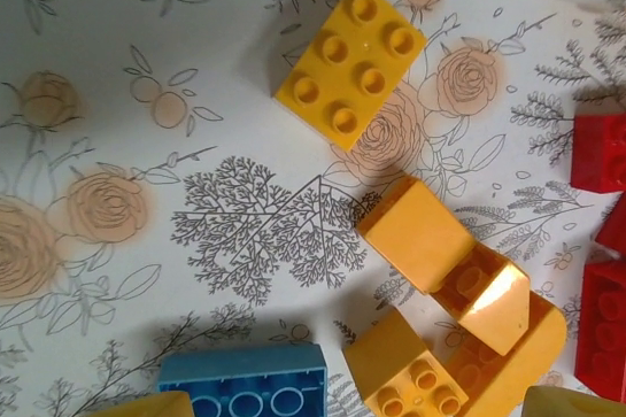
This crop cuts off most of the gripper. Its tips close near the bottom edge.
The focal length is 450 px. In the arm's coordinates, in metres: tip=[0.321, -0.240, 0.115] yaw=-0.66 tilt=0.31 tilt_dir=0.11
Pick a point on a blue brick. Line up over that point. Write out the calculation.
Blue brick: at (252, 394)
Spot straight below the gripper: (302, 273)
Error right in the image ≈ -0.023 m
Error up in the image ≈ -0.041 m
Image right, in the arm's axes = (cos(yaw), sin(yaw)) = (cos(-0.66), sin(-0.66)) = (0.790, -0.613)
Image up, in the arm's axes = (-sin(yaw), cos(yaw)) = (0.613, 0.790)
Move = error right * image right + error up * image up = -0.023 * (0.790, -0.613) + (-0.041) * (0.613, 0.790) = (-0.043, -0.018) m
New position = tip + move = (0.321, -0.240) + (-0.043, -0.018) = (0.278, -0.258) m
Distance to move = sqrt((-0.043)^2 + (-0.018)^2) = 0.047 m
Lined up before the move (within 0.02 m)? 0.047 >= 0.02, so no
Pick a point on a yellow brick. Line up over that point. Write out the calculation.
Yellow brick: at (364, 48)
Spot straight below the gripper: (302, 273)
Error right in the image ≈ 0.022 m
Error up in the image ≈ 0.084 m
Image right, in the arm's axes = (cos(yaw), sin(yaw)) = (cos(-0.66), sin(-0.66)) = (0.790, -0.613)
Image up, in the arm's axes = (-sin(yaw), cos(yaw)) = (0.613, 0.790)
Move = error right * image right + error up * image up = 0.022 * (0.790, -0.613) + 0.084 * (0.613, 0.790) = (0.069, 0.053) m
New position = tip + move = (0.321, -0.240) + (0.069, 0.053) = (0.390, -0.187) m
Distance to move = sqrt(0.069^2 + 0.053^2) = 0.087 m
Lined up before the move (within 0.02 m)? 0.087 >= 0.02, so no
